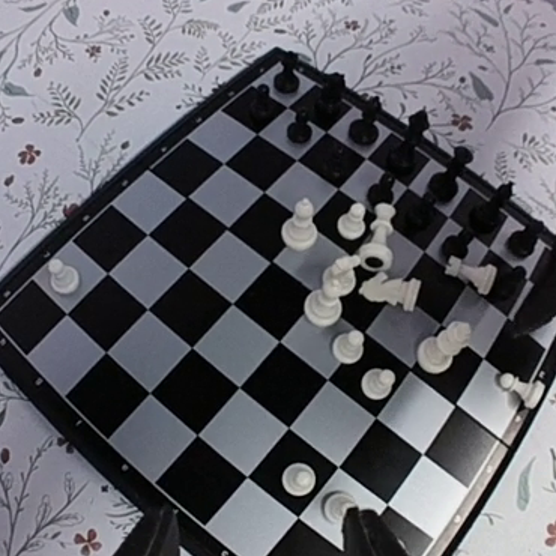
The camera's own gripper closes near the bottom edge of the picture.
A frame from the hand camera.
In this image, the depth of the white pawn located at (299, 233) is roughly 27.4 cm.
In this image, the depth of the board located at (182, 368) is roughly 25.2 cm.
In this image, the depth of the black pawn located at (299, 129) is roughly 31.0 cm.
Getting the TCP in line with the black pawn located at (299, 129) takes 2.3 cm to the right and 3.4 cm up.
Relative to my fingers, the white pawn located at (299, 233) is on my right.
